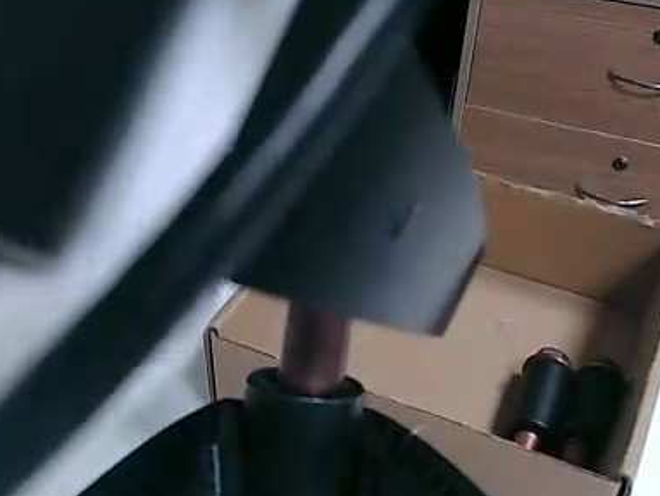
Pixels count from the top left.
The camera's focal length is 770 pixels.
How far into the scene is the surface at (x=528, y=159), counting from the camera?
It's about 1.198 meters away.

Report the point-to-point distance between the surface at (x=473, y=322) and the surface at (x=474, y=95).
roughly 0.855 meters

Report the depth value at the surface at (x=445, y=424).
About 0.249 meters.

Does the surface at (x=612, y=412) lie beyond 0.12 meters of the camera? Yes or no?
yes

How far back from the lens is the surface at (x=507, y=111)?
The depth is 1.165 meters.

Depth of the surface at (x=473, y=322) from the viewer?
Roughly 0.362 meters from the viewpoint.

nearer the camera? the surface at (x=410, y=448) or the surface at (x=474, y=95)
The surface at (x=410, y=448) is closest.

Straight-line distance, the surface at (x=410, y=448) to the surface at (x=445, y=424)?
Approximately 0.136 meters.

